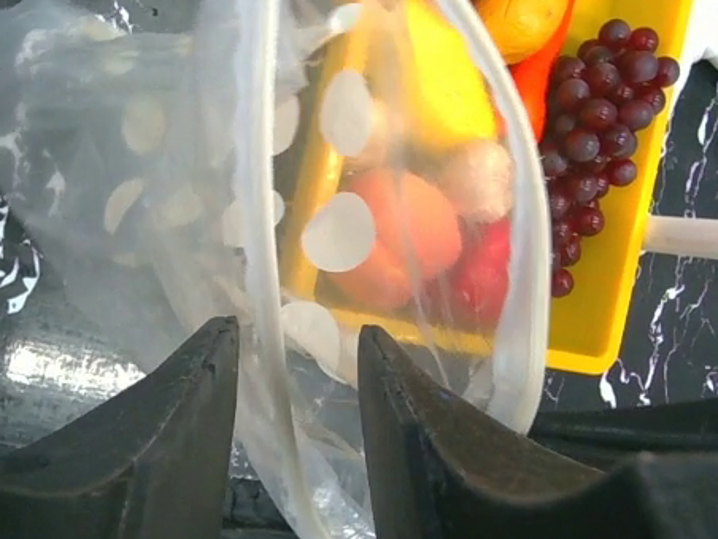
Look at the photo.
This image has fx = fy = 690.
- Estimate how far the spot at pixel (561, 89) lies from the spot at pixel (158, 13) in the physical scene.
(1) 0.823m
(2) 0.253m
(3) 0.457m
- 2
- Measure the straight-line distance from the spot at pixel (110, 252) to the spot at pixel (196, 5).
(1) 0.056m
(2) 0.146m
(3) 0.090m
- 2
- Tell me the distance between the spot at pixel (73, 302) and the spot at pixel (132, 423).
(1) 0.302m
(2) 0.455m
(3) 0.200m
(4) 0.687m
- 1
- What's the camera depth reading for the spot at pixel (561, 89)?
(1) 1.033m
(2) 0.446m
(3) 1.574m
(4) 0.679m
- 2
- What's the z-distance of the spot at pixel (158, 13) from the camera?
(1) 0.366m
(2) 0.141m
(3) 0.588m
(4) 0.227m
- 1
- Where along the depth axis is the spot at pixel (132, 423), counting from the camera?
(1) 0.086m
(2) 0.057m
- 1
